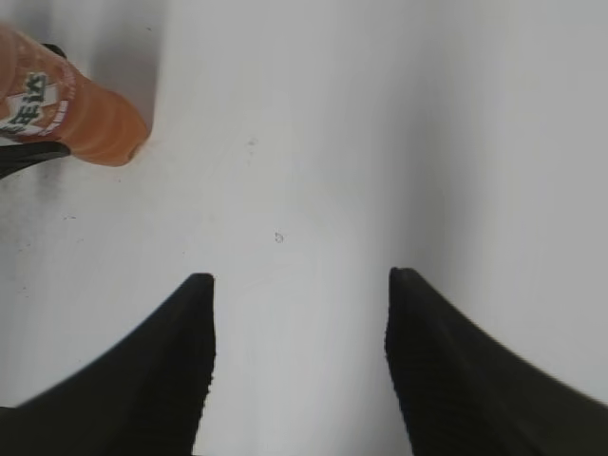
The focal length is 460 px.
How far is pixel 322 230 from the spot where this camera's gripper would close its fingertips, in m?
0.274

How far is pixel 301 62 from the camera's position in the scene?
39.8 cm

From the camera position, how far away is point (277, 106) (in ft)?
1.309

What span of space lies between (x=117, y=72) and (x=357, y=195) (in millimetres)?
235

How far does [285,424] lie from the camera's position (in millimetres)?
397

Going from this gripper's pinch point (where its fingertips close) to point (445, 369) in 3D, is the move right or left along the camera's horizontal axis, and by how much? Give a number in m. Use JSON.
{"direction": "right", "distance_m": 0.025}

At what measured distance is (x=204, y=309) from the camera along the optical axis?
0.109 m

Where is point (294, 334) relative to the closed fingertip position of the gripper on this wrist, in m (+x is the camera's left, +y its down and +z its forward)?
(0.009, 0.080, 0.275)

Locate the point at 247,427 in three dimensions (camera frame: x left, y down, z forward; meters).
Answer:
(0.050, 0.185, 0.399)

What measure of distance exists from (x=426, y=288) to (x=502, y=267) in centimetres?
30.7

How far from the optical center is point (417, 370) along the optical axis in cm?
9.6

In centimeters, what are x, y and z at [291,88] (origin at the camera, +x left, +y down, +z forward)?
(1.3, -10.4, 39.8)

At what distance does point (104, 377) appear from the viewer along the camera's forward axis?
0.243ft

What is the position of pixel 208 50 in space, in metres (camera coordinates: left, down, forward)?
(0.084, -0.138, 0.404)

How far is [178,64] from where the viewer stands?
406mm

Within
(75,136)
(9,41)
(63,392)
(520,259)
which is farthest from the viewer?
(520,259)

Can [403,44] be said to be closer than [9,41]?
No

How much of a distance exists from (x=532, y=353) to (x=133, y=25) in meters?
0.435

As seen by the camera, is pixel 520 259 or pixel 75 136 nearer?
pixel 75 136

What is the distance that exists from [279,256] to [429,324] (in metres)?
0.311

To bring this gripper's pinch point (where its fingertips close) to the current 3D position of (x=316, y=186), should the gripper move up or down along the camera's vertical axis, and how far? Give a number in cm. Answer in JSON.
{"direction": "up", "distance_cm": 4.5}

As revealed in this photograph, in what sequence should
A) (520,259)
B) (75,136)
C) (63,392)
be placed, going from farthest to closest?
(520,259) → (75,136) → (63,392)

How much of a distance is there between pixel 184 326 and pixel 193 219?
31.8 cm

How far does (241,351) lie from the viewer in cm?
39.9

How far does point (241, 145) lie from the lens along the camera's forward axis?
1.315ft

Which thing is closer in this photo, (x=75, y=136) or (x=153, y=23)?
(x=75, y=136)

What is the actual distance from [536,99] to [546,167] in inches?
2.21
